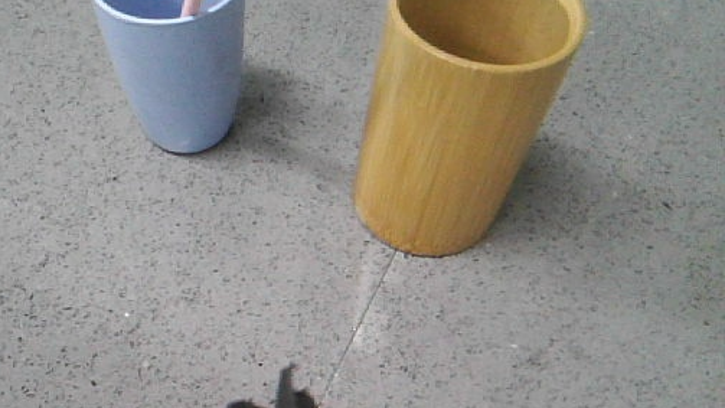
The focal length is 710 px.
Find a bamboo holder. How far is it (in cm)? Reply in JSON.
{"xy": [483, 33], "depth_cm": 34.5}
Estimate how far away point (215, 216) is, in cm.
40.0
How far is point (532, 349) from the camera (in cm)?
35.4
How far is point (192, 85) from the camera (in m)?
0.37
